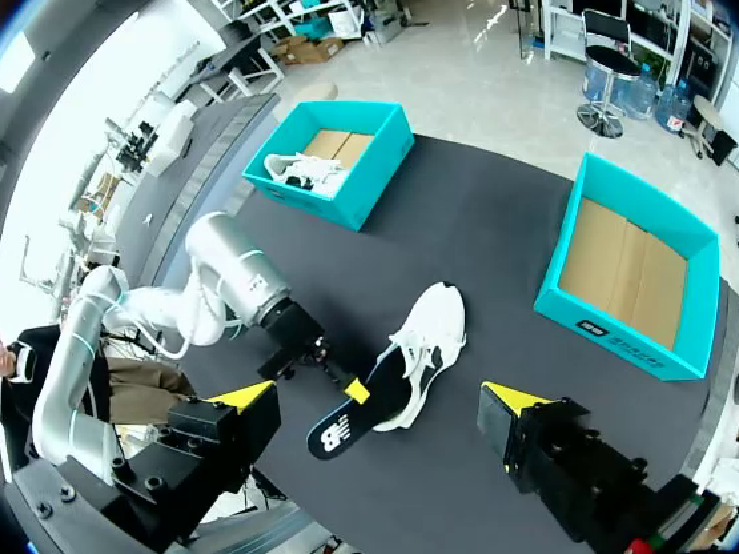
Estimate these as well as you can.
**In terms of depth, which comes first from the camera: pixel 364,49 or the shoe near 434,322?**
The shoe near 434,322 is the nearer one.

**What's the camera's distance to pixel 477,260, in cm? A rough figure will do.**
It's 53 centimetres away.

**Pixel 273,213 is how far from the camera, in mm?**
Pixel 273,213 sits about 793 millimetres away.

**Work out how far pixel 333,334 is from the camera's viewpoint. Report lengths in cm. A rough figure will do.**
About 60 centimetres.

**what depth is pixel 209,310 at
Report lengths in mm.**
Roughly 396 millimetres.

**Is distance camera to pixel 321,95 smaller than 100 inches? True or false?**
True

